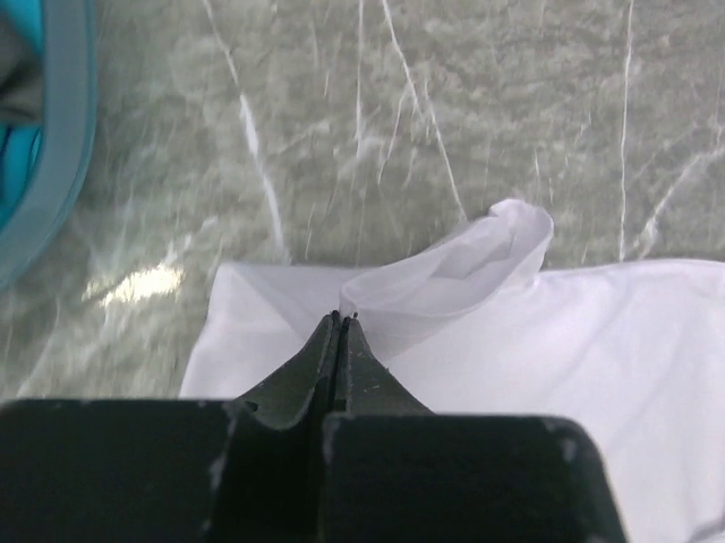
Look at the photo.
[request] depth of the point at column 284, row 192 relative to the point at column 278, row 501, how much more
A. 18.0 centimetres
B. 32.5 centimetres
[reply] A. 18.0 centimetres
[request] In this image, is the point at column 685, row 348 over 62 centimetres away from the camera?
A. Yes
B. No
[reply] B. No
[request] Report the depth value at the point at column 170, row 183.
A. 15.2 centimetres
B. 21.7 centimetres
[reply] B. 21.7 centimetres
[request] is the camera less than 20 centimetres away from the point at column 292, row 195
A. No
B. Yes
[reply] A. No
